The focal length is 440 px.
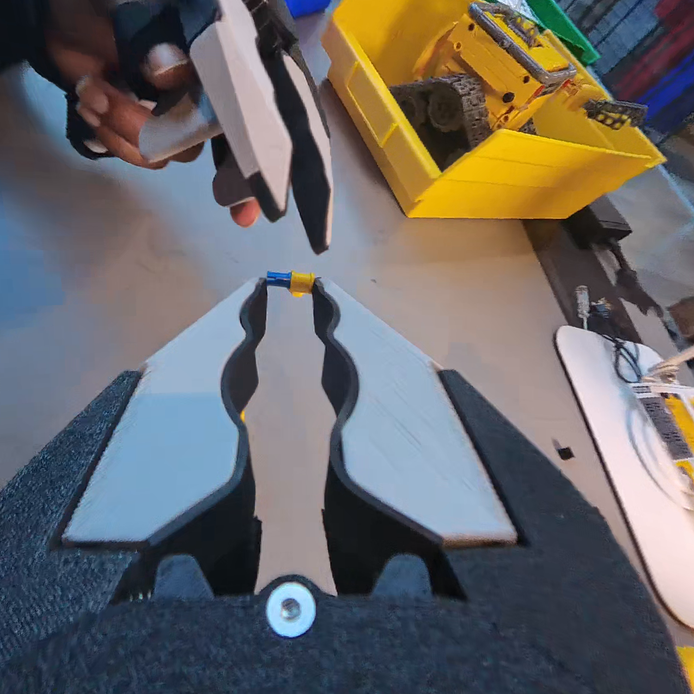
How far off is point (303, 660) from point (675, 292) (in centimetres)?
301.8

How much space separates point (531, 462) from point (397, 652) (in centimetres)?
4.1

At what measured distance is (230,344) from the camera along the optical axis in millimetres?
99

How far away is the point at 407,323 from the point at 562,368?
6.22 inches

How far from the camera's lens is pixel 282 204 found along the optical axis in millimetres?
136

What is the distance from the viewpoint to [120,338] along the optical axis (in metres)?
0.206

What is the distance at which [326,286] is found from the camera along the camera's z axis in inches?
4.98

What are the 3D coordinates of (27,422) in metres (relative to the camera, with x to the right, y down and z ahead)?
(-0.134, 0.031, 0.169)

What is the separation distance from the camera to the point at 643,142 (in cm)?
48.1

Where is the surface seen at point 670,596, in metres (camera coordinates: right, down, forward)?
(0.205, 0.160, 0.322)

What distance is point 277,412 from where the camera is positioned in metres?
0.234

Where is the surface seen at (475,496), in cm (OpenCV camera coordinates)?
(1.9, 2.3, 7.3)

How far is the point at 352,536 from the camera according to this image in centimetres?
7.8

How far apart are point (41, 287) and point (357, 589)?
0.208m

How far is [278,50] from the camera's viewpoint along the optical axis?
0.181 metres

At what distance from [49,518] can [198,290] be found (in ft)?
0.638

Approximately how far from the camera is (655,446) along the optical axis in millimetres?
386
